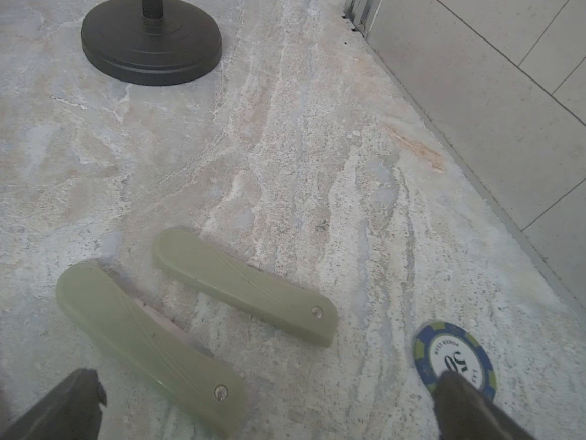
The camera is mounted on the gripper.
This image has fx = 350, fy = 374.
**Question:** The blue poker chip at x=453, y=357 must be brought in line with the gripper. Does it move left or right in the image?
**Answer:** Left

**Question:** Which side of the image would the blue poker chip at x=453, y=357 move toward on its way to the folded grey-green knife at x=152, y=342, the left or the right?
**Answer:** Left

